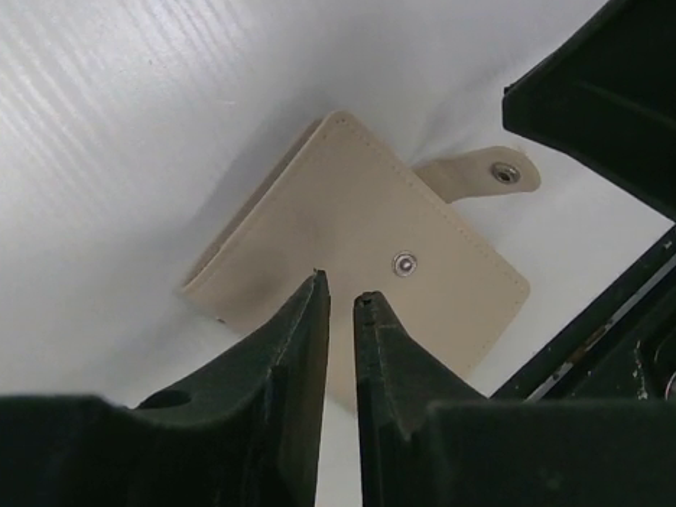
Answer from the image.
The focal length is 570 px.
What's the straight distance from point (640, 175) over to point (52, 205) in inches? Answer: 6.6 in
What's the straight distance from point (252, 70) over to point (371, 162) in inches? Answer: 2.0 in
What's the straight distance from point (163, 7) over to point (269, 143) in inches? Answer: 2.1 in
